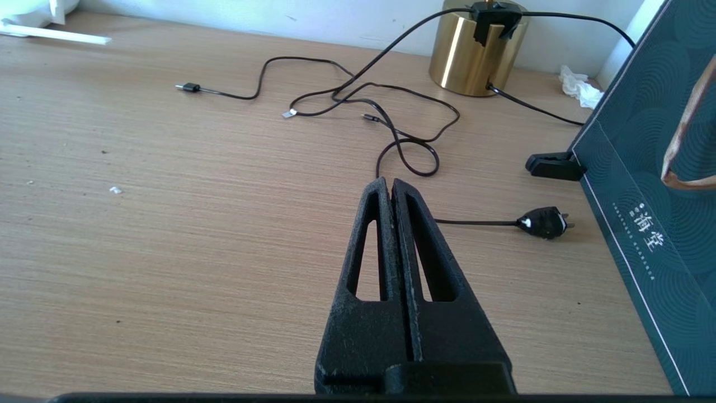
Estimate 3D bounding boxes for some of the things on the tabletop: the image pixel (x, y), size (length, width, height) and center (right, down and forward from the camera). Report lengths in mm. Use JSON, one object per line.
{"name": "black power plug", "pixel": [546, 223], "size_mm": [51, 25, 19], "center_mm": [179, 23, 347]}

